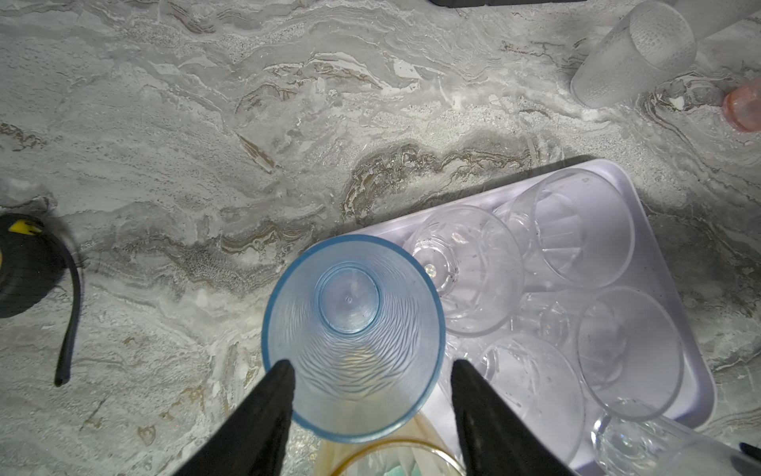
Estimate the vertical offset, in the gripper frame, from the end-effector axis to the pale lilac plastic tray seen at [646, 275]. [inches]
Down: 3.6 inches.
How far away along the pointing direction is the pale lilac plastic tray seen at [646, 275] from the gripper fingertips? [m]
~0.175 metres.
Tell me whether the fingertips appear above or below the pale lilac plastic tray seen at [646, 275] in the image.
Below.
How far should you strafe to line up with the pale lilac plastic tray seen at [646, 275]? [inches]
Right: 11.8 inches.
